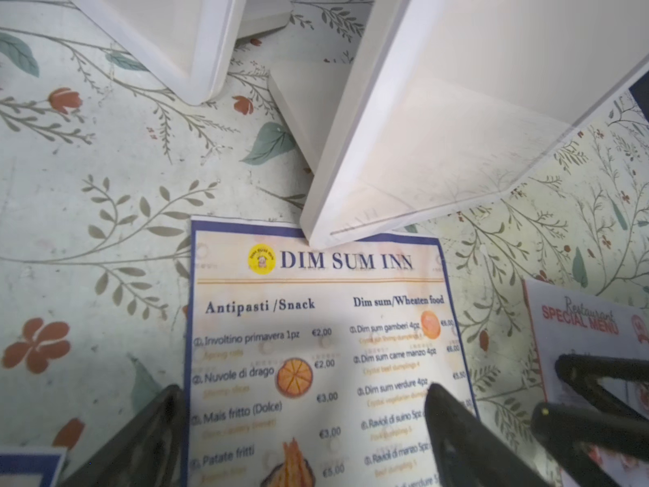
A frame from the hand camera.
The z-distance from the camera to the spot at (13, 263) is 85 mm.
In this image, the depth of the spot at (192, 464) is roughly 91 mm.
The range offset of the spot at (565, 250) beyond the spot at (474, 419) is 151 mm.
